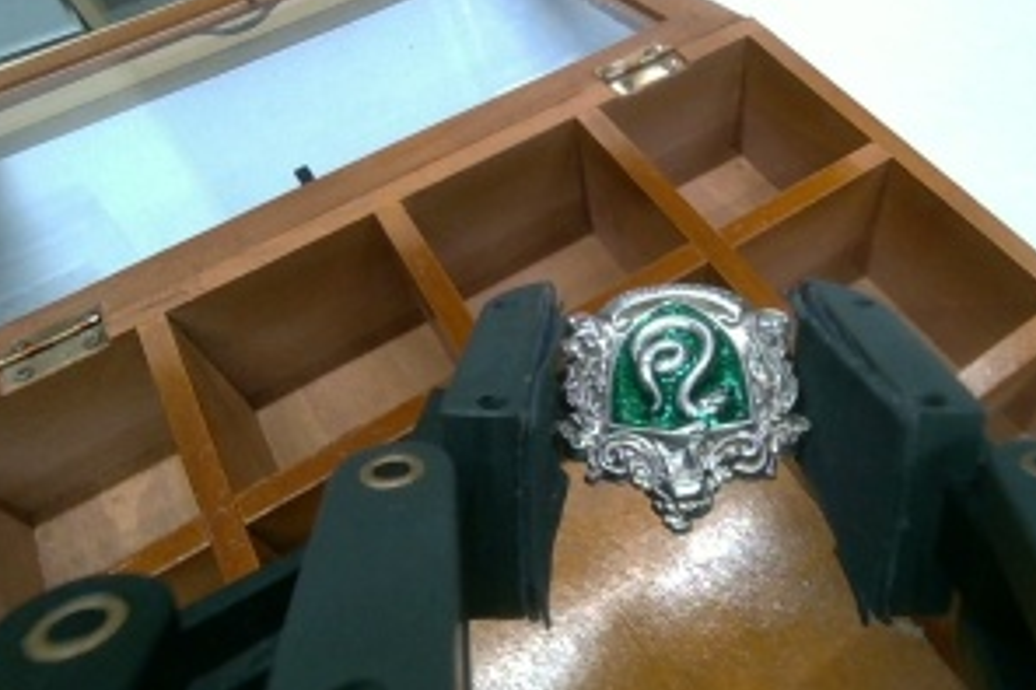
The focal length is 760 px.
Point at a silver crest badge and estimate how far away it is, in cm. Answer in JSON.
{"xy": [680, 390], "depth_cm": 8.6}
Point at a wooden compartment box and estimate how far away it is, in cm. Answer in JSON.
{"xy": [187, 408], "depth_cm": 17.1}
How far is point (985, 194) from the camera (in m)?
0.268
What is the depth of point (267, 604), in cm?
6.4
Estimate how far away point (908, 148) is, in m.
0.209
